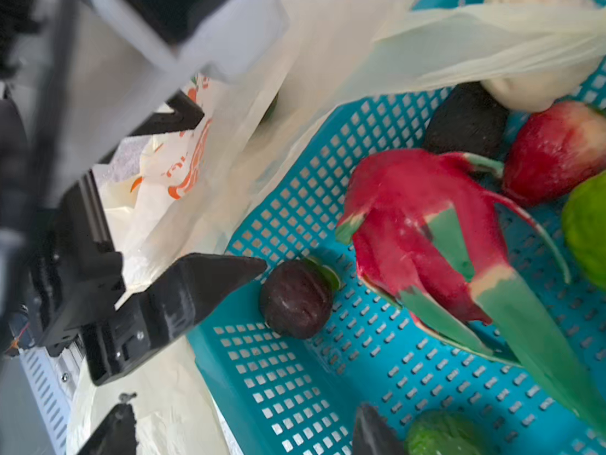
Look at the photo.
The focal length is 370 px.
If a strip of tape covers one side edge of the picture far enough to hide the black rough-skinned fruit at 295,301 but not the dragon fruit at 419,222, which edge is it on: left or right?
Left
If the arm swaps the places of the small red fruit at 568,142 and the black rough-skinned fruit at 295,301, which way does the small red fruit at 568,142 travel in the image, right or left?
Left
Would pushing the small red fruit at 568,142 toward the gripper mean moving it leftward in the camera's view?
Yes
